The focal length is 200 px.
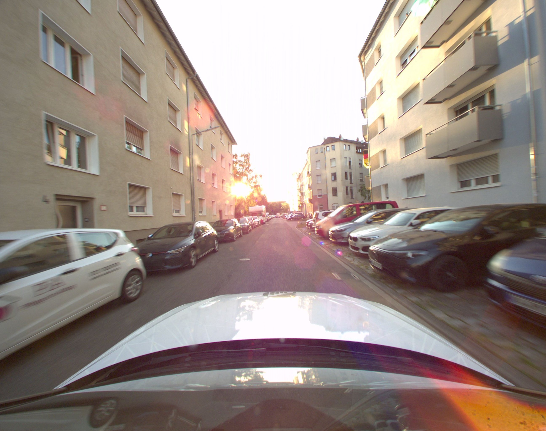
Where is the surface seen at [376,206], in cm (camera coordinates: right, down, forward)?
(555, -40, 1137)

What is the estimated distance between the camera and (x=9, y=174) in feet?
17.5

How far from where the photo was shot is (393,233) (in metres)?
5.10

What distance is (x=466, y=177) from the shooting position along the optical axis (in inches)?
383

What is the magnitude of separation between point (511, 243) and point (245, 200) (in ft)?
154

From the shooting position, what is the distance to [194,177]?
17246mm

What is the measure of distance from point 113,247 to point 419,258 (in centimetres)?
552

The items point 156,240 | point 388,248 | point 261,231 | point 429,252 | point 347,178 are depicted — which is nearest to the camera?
point 429,252

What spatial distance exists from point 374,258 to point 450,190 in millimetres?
8886

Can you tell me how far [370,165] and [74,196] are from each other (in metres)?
19.9

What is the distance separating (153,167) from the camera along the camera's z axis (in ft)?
37.9

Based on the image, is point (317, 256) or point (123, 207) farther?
point (123, 207)

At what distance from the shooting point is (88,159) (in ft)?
26.0

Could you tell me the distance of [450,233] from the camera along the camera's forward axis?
3956 mm

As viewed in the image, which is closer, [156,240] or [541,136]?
[156,240]

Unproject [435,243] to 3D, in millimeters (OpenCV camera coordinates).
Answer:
(2974, 545, 3817)

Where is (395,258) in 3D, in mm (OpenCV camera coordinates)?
(2293, 842, 3947)

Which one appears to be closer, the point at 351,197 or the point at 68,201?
the point at 68,201

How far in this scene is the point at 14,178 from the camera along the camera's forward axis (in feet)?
17.7

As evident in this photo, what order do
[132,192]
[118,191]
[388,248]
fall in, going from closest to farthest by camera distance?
[388,248], [118,191], [132,192]

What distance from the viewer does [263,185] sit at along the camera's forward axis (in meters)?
51.3

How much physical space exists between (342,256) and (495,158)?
7909 mm

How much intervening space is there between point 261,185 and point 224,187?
2408 centimetres
